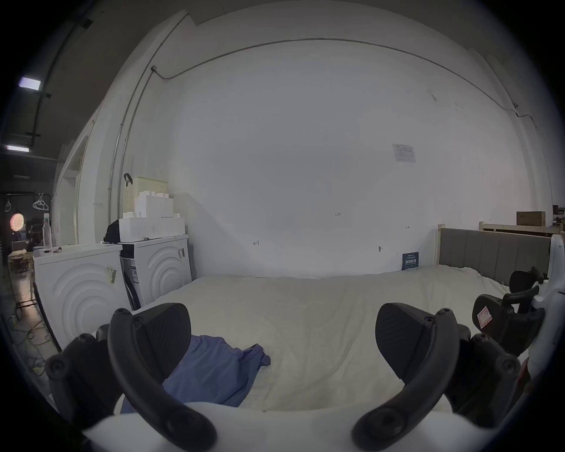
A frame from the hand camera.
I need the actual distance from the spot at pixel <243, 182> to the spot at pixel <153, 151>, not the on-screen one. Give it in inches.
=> Roughly 52.7 inches.
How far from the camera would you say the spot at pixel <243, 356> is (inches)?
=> Roughly 15.0 inches.
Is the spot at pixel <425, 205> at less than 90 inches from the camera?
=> Yep.
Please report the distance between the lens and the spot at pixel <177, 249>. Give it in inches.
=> Roughly 45.1 inches.
